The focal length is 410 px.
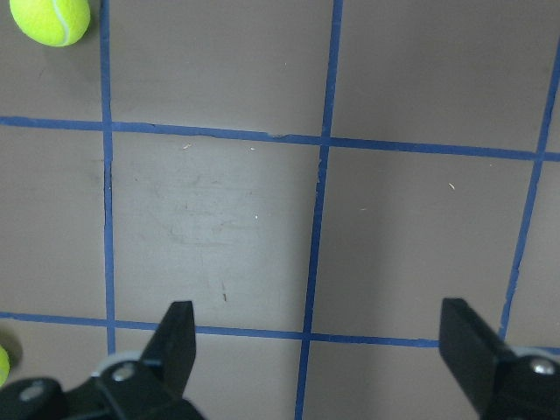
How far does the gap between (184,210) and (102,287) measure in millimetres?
140

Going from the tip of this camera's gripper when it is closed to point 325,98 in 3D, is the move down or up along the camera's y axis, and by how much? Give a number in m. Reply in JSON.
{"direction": "up", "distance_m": 0.157}

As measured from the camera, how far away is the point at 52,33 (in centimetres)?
38.0

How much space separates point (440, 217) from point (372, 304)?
0.131m

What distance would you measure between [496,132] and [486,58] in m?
0.080

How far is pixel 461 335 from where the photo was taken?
0.412 ft

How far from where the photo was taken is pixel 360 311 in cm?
49.8

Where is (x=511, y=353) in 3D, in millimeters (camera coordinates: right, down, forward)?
(59, 38, 108)

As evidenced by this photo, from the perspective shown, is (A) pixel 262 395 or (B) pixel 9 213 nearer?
(B) pixel 9 213

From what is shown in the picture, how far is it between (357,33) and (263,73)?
106 mm

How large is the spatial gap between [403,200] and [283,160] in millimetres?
144

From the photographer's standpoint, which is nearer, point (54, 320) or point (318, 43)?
point (318, 43)

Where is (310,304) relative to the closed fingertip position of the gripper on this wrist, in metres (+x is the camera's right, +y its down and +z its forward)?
(0.016, 0.078, 0.336)

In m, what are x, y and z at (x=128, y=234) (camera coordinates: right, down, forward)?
(-0.185, 0.031, 0.475)

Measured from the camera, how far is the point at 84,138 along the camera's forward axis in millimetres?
450

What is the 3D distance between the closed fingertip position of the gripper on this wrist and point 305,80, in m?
0.329

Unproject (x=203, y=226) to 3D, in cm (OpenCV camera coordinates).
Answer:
(-9.7, 2.1, 47.3)

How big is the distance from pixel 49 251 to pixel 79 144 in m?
0.134

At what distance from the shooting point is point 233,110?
1.457ft

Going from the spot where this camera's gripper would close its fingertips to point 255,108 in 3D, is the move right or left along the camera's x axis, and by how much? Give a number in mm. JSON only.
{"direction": "left", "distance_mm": 45}

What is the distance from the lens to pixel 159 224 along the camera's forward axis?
47.2cm

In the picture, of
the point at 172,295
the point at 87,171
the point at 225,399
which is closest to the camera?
the point at 87,171

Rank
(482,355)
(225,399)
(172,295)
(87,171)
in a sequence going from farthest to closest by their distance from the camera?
(225,399) > (172,295) > (87,171) > (482,355)

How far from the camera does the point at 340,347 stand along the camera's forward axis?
0.508 meters

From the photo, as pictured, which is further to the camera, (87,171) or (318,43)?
(87,171)

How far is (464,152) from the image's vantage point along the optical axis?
455mm

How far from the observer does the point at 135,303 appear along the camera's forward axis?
494 mm
